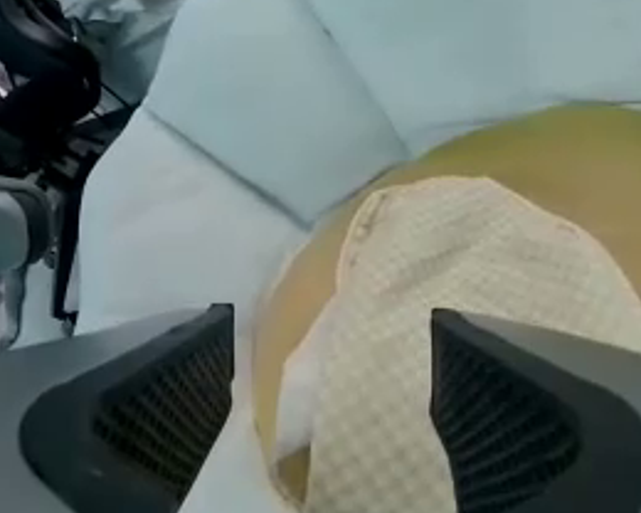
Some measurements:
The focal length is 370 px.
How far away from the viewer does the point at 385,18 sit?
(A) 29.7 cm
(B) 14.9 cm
A
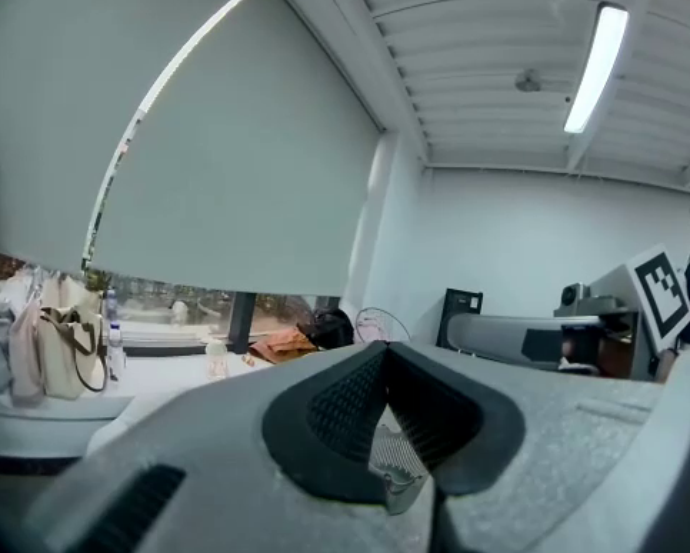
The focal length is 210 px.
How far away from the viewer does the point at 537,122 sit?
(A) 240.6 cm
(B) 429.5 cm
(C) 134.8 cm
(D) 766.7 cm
C
